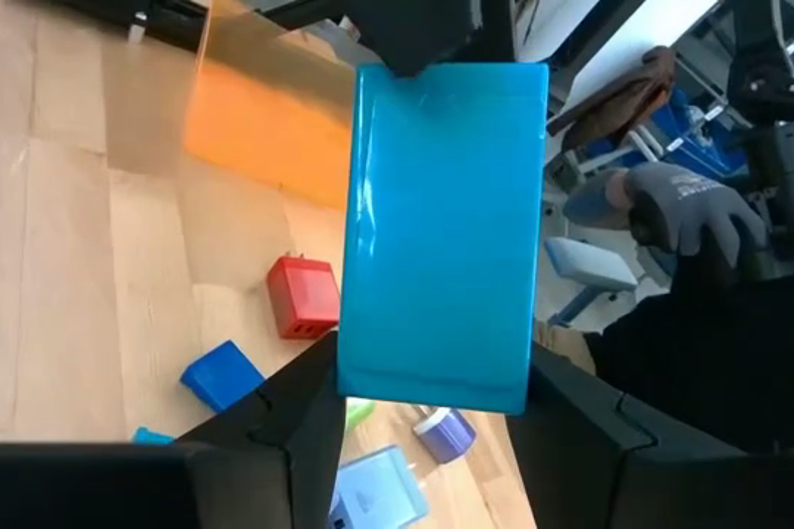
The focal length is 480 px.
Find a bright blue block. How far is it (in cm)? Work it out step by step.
Position in the image: (449, 125)
Edge pixels: (430, 402), (454, 64)
Span in the image = √((454 − 430)² + (402 − 64)²) = 339 px
Real span ≈ 6.1 cm
Distance from the camera = focal length × real span ÷ span in the image = 480 × 6.1 ÷ 339 = 8.6 cm
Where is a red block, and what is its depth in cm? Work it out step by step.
Position in the image: (302, 279)
Edge pixels: (302, 257), (302, 337)
Span in the image = 337 − 257 = 80 px
Real span ≈ 6.0 cm
Distance from the camera = focal length × real span ÷ span in the image = 480 × 6.0 ÷ 80 = 36.0 cm
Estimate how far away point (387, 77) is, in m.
0.086
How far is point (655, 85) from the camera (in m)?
2.691
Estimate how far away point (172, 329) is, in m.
0.295
